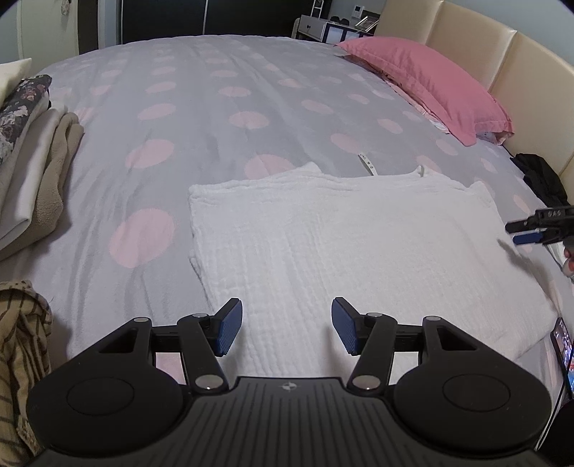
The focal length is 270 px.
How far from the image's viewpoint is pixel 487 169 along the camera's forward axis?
1.714 ft

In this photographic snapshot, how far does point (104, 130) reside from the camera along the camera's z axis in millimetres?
324

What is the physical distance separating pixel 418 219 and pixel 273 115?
0.291 meters

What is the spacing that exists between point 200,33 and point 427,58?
5.129ft

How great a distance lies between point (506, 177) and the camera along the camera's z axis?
21.07 inches

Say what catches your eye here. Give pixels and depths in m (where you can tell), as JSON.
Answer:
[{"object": "pink pillow", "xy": [427, 83], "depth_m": 0.657}, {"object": "cream headboard", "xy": [509, 72]}, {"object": "phone", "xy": [563, 345]}, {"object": "striped brown garment", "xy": [18, 356]}, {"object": "white crinkled garment", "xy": [344, 248], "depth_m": 0.270}]

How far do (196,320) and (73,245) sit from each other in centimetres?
20.7

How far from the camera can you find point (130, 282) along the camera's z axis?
0.646 feet

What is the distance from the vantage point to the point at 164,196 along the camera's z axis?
264mm

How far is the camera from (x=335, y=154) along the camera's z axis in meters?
0.383

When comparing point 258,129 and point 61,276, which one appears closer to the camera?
point 61,276

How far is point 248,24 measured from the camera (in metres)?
1.422

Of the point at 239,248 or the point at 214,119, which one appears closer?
the point at 239,248

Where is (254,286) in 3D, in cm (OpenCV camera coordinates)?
(-3.0, 3.9, 22.3)

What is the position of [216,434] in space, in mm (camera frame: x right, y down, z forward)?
(-15, 39, 42)

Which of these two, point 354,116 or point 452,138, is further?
point 452,138

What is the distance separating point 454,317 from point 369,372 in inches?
9.36

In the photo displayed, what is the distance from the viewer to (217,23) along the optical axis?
53.58 inches
